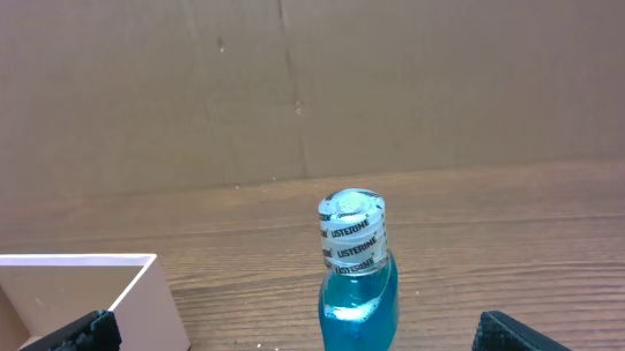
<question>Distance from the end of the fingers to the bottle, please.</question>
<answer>71 mm</answer>
